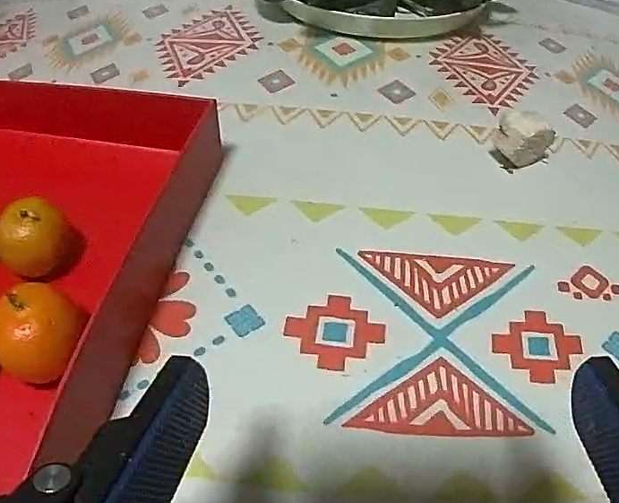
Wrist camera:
Depth-wise, the spot at pixel x=402, y=481 or the spot at pixel x=513, y=227: which comes first?
the spot at pixel x=402, y=481
Which is farther from the spot the photo was taken from, the spot at pixel x=298, y=238 or the spot at pixel x=329, y=455?
the spot at pixel x=298, y=238
Between the spot at pixel x=504, y=53 and the spot at pixel x=10, y=369, which is nearer the lens?
the spot at pixel x=10, y=369
Distance, the spot at pixel x=10, y=369 to the spot at pixel x=298, y=238?
0.129 metres
how far away is the spot at pixel x=144, y=482 from the camera in this shot
0.084 metres
Quick check: how far is the spot at pixel x=402, y=481 from the spot at pixel x=504, y=53?
0.290 metres
